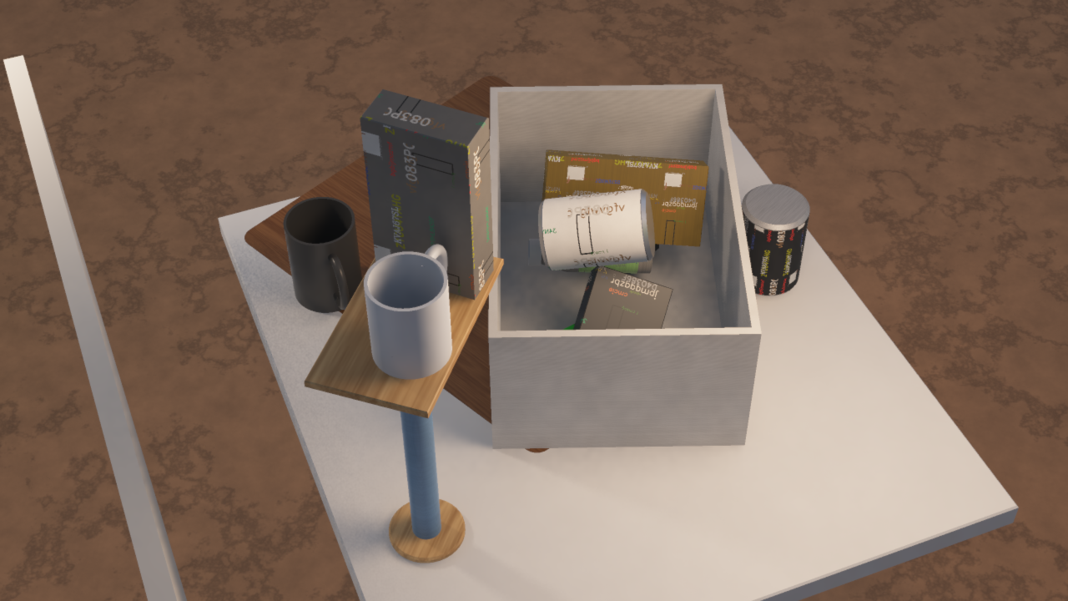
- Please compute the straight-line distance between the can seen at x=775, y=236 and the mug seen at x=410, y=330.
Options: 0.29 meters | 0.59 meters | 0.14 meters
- 0.59 meters
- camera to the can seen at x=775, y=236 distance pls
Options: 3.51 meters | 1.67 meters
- 1.67 meters
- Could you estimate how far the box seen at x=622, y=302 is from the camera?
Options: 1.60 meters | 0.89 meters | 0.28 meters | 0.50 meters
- 1.60 meters
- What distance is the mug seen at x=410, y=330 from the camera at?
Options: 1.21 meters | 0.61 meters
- 1.21 meters
